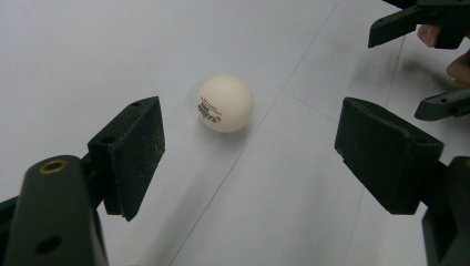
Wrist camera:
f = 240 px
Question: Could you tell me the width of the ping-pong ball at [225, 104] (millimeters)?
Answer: 37mm

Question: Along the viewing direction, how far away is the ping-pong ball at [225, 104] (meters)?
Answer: 0.151m

